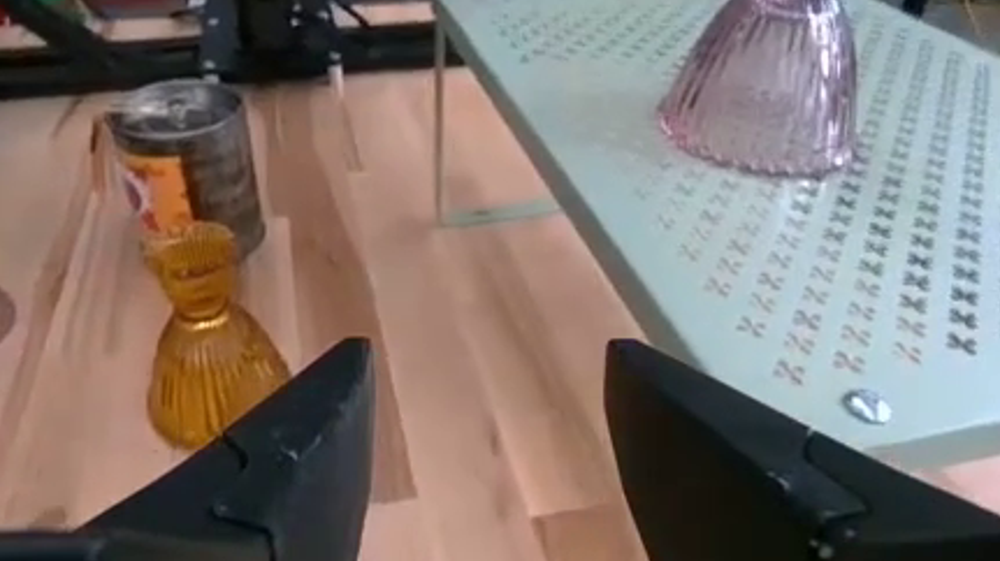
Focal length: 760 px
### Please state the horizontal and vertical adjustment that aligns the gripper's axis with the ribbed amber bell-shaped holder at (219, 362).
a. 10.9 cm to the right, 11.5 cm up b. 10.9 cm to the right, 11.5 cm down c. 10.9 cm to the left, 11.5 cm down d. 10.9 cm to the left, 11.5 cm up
c

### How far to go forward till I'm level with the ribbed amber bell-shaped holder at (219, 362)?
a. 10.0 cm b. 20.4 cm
b

